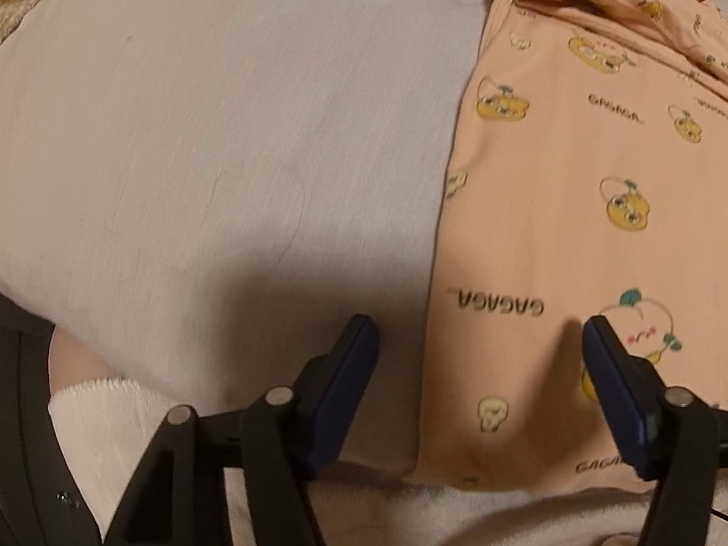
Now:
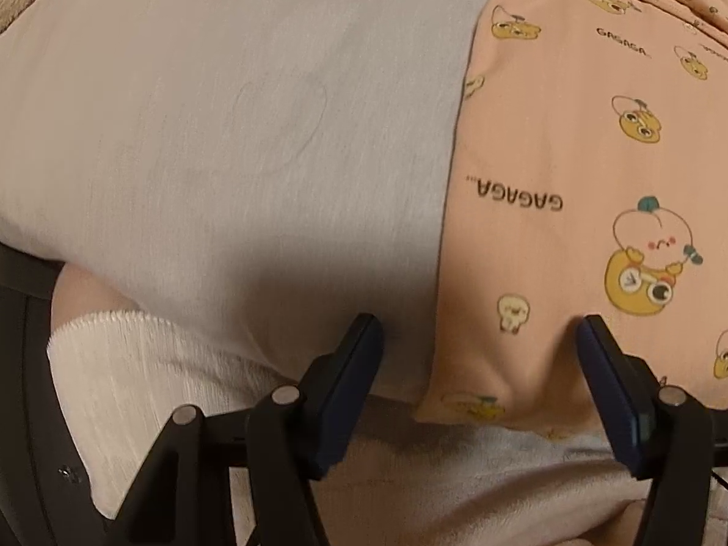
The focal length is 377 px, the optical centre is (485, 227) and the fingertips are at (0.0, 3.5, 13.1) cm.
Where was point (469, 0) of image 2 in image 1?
[454, 66]
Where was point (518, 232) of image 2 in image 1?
[499, 339]
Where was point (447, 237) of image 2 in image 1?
[429, 348]
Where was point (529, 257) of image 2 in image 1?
[509, 362]
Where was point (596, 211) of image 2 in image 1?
[578, 311]
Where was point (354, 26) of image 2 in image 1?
[333, 100]
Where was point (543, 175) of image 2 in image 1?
[526, 278]
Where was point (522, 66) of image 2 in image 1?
[507, 153]
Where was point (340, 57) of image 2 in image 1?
[318, 142]
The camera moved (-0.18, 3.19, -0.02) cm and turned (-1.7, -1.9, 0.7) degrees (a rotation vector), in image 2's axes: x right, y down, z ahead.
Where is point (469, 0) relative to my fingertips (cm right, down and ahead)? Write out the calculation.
Same point in image 1: (454, 66)
Lens distortion: too large to triangulate
Depth by eye ≈ 15.6 cm
Right of the camera ≈ -0.8 cm
Down from the camera ≈ -10.8 cm
From the fingertips = (right, down, depth) - fingertips = (-0.8, -10.8, 15.6) - (0.0, 3.5, 13.1) = (-0.8, -14.3, 2.5) cm
Would the fingertips close on that exact spot? no
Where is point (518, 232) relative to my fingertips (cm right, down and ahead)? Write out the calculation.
Same point in image 1: (499, 339)
Lens distortion: small
Corrected for the turn = (499, 339) rotated by (1.7, 1.9, -0.7) degrees = (513, 327)
Shift in y = 327 - 232 = 95 px
Pixels from centre = 327 - 227 = 100 px
Depth = (focal length × move down - pixels from centre × move ahead) / shift = (377 × 3.19 - 100 × (-0.02)) / 95 = (1202.63 - (-2)) / 95 = 1204.63 / 95 = 12.7 cm
Right of the camera = (x - centre x) × depth / focal length = (518 - 485) × 12.7 / 377 = 1.1 cm
Down from the camera = (y - centre y) × depth / focal length = (232 - 227) × 12.7 / 377 = 0.2 cm
From the fingertips = (right, down, depth) - fingertips = (1.1, 0.2, 12.7) - (0.0, 3.5, 13.1) = (1.1, -3.3, -0.4) cm
Would the fingertips close on that exact spot? no
